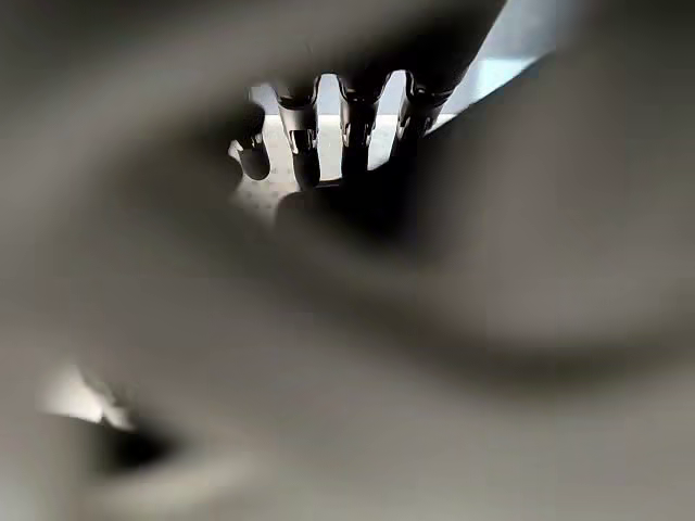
(1) Of the two, pixel (577, 381) and pixel (383, 39), which one is farther back?
Solution: Pixel (383, 39) lies farther out.
(2) Looking at this photo, what's the depth of pixel (280, 269), in inches?
Solution: The camera is 1.9 inches from pixel (280, 269).
(3) How far would I have to move to get from pixel (280, 269) to pixel (652, 241) in a straight line, in inches?
Solution: Straight line: 1.7 inches.
(4) Give me the depth of pixel (26, 369). Answer in inches.
Solution: Maybe 3.1 inches.
(5) Pixel (465, 198) is how far from the camera, in inches?
Solution: Close to 2.7 inches.
